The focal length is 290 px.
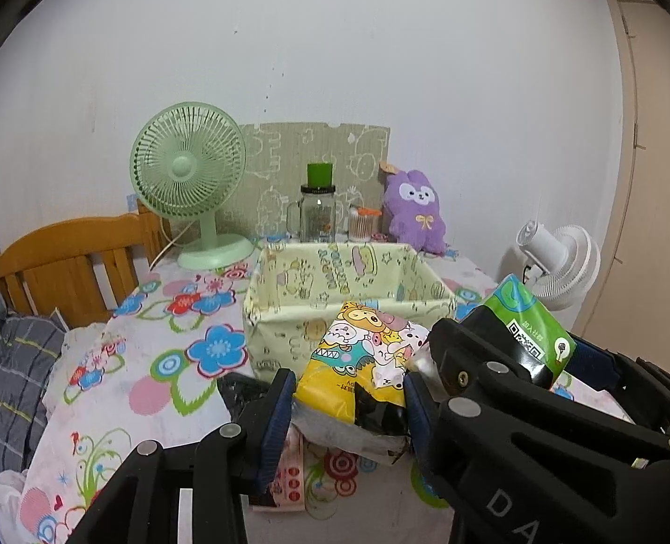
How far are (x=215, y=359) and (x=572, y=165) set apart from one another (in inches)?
47.62

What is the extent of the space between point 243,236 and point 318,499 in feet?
1.898

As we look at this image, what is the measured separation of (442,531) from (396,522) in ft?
0.120

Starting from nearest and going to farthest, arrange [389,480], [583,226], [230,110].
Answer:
[389,480]
[230,110]
[583,226]

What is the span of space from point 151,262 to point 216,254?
252 mm

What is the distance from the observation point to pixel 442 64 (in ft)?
1.896

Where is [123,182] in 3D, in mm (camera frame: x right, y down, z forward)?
(-551, -250, 578)

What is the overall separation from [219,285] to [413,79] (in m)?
0.657

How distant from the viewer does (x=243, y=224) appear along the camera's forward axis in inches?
27.36

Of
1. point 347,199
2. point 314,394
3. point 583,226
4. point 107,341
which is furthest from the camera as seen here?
point 583,226

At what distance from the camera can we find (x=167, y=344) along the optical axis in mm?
325

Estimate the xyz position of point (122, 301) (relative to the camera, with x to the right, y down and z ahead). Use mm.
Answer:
(-626, 66, 676)

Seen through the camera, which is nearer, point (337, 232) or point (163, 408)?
point (163, 408)

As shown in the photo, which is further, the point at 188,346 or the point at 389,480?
the point at 188,346

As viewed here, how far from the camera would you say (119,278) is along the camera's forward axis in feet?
2.125

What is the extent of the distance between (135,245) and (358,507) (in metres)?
0.781

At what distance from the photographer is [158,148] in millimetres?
387

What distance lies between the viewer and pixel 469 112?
64.4cm

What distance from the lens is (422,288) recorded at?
317 millimetres

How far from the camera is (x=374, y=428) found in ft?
0.291

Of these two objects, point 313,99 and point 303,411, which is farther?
point 313,99

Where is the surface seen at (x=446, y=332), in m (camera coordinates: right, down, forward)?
(0.044, 0.024, 0.107)

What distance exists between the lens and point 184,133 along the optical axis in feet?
1.277
